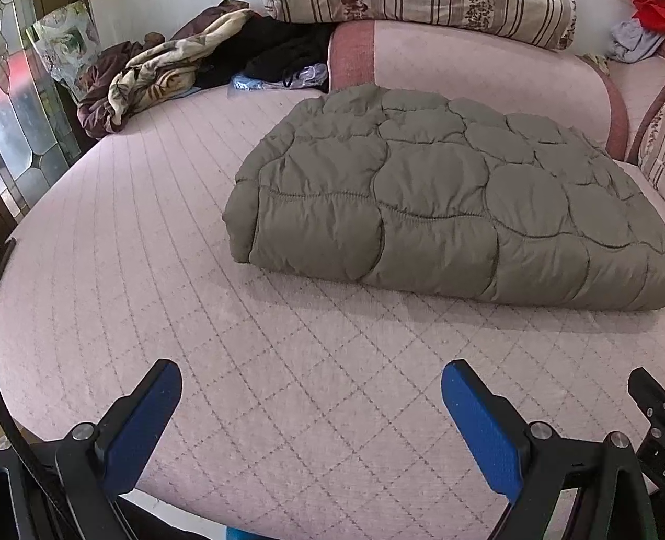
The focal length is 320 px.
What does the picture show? A folded, quilted cover lies on a pale pink bed with cushions and a pile of clothes behind it, and gripper fingers with blue pads are in the foreground.
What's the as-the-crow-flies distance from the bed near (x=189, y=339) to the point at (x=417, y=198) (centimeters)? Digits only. 22.0
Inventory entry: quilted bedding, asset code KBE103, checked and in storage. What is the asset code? The asset code is KBE103.
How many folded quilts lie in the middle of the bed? Just one.
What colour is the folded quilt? The folded quilt is greyish green.
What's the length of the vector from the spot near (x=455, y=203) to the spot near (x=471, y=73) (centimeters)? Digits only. 53.9
